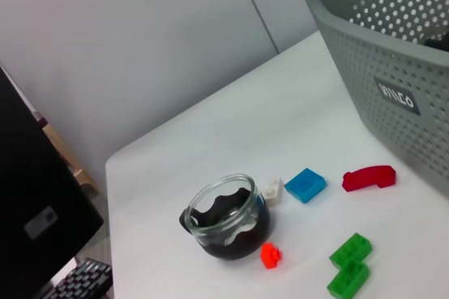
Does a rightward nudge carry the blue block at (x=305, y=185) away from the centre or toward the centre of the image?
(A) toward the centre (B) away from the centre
B
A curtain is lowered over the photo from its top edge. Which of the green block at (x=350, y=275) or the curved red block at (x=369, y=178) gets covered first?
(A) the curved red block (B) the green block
A
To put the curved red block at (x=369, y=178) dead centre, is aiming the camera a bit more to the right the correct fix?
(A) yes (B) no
A
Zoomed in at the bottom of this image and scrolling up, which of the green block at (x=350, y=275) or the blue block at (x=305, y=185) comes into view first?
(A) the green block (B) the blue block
A
